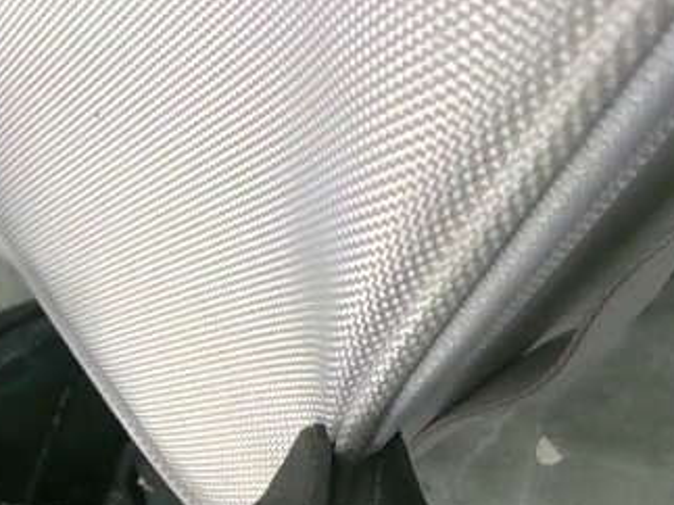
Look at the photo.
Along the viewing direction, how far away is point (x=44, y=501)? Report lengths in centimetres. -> Approximately 23.5 centimetres.
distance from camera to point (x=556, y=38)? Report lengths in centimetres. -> Approximately 9.9 centimetres.
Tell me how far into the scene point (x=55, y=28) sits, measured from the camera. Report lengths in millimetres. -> Approximately 165 millimetres.
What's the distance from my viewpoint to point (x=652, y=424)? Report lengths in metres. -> Approximately 0.194 metres.
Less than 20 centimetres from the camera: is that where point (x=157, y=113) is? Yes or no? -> Yes.
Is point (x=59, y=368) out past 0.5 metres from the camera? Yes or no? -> No.
